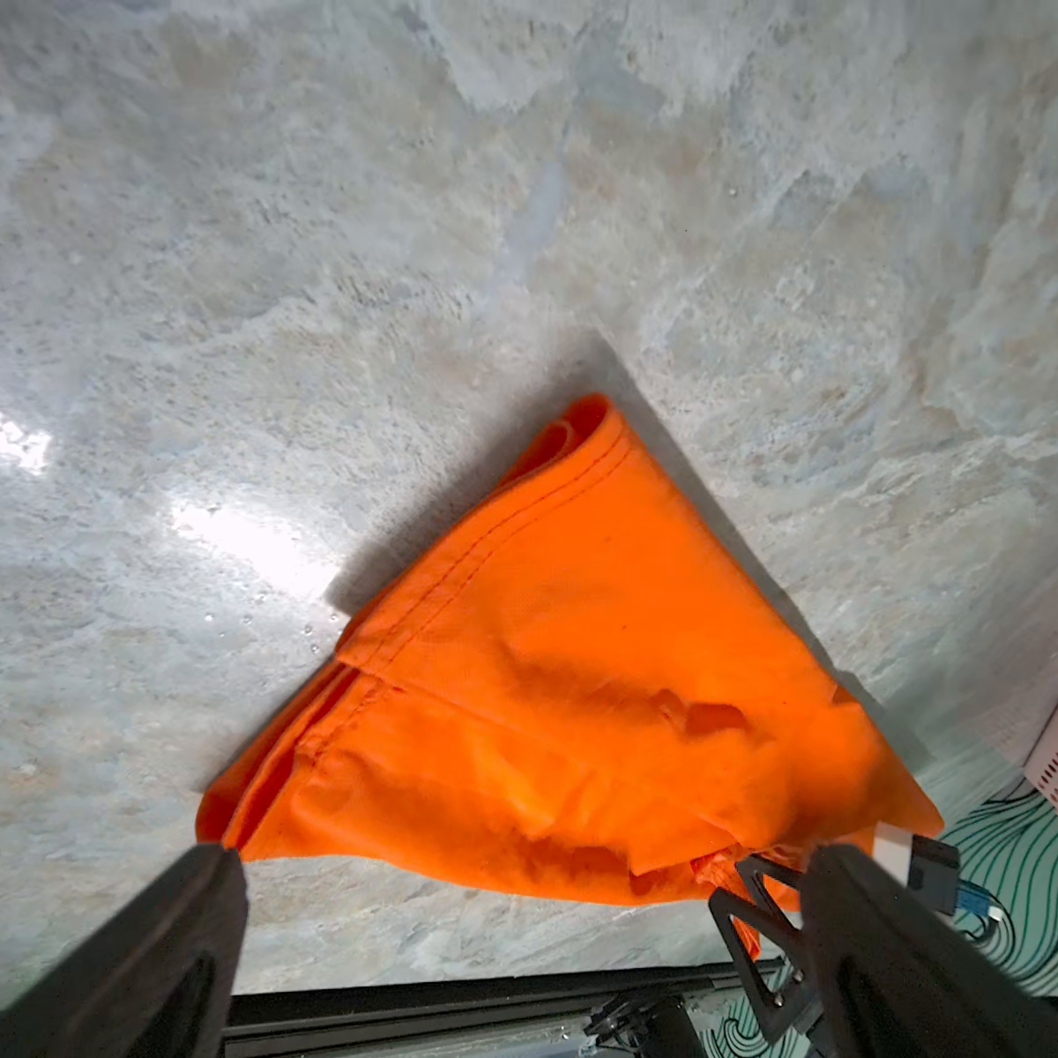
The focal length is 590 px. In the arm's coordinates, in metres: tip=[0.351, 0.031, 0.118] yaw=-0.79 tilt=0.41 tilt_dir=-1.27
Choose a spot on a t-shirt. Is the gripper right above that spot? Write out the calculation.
T-shirt: at (604, 687)
Going straight down, the gripper lands at: (392, 501)
Error right in the image ~ 0.075 m
Error up in the image ~ -0.104 m
Image right, in the arm's axes = (cos(yaw), sin(yaw)) = (cos(-0.79), sin(-0.79)) = (0.704, -0.710)
Image up, in the arm's axes = (-sin(yaw), cos(yaw)) = (0.710, 0.704)
Move = error right * image right + error up * image up = 0.075 * (0.704, -0.710) + (-0.104) * (0.710, 0.704) = (-0.021, -0.126) m
New position = tip + move = (0.351, 0.031) + (-0.021, -0.126) = (0.330, -0.095) m
Length of the move = sqrt((-0.021)**2 + (-0.126)**2) = 0.128 m
Lined up (within 0.02 m)? 0.128 >= 0.02, so no
